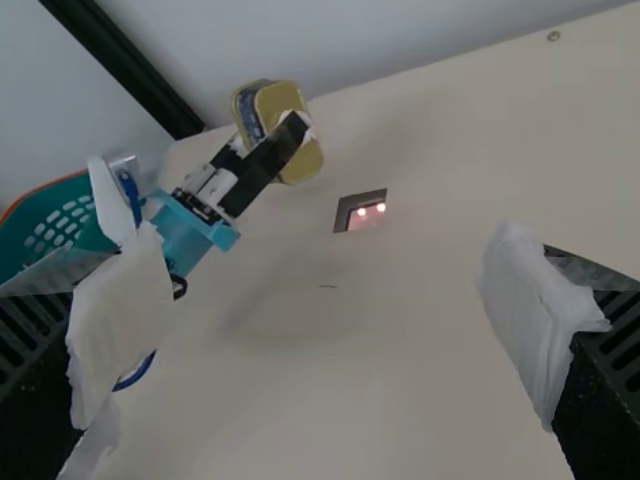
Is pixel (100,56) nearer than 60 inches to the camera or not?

Yes

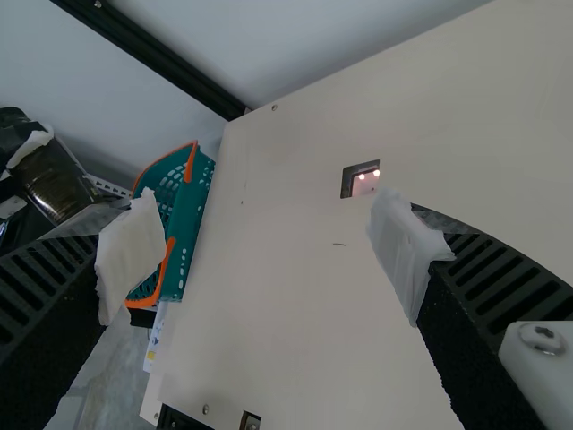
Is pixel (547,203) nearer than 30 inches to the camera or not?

Yes

